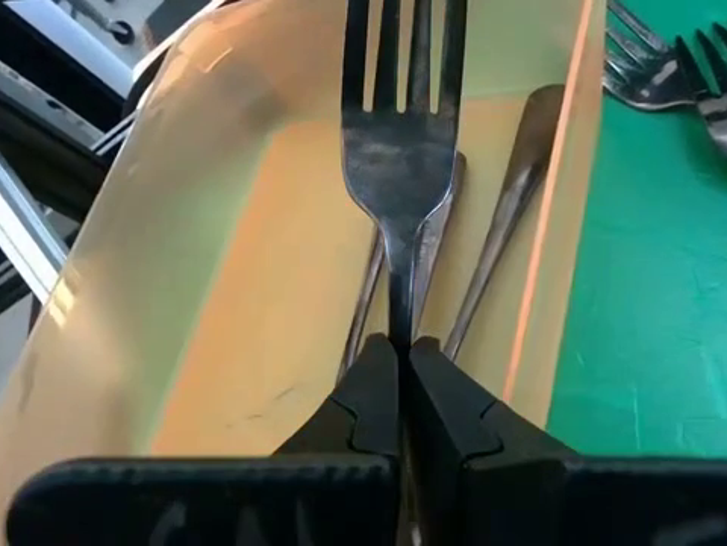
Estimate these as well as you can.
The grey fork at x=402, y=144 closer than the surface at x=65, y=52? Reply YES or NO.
YES
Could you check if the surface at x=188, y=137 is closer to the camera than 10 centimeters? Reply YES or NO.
NO
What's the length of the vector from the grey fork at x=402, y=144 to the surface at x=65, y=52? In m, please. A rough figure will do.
1.13 meters
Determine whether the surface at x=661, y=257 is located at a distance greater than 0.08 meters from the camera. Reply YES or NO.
YES
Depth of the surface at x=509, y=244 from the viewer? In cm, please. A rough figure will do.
18 centimeters
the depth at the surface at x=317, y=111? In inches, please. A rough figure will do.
10 inches
